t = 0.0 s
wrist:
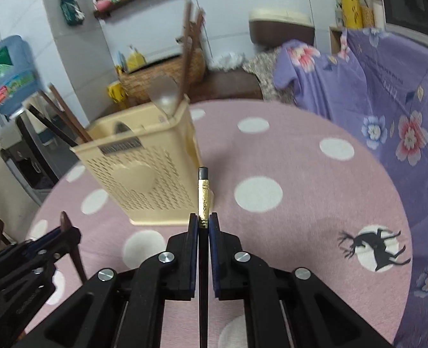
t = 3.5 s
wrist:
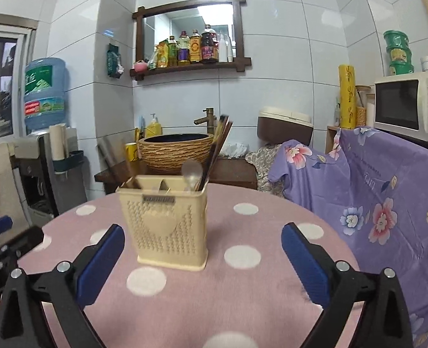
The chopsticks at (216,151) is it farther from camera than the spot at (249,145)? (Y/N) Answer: N
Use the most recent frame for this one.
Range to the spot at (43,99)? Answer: 63.7 centimetres
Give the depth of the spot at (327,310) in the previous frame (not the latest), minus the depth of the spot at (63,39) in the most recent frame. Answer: -66.1 centimetres
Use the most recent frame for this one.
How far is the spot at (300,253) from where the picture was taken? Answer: 8.7 centimetres
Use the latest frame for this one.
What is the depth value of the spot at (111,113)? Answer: 98.2 centimetres
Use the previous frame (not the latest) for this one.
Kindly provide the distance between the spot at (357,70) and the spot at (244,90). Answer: 48.8 centimetres
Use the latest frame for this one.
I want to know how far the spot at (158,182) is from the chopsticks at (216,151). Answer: 12.2 centimetres
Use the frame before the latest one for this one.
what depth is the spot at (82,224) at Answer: 30.6 centimetres
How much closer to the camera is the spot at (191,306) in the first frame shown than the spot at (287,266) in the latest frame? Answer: 13.3 centimetres
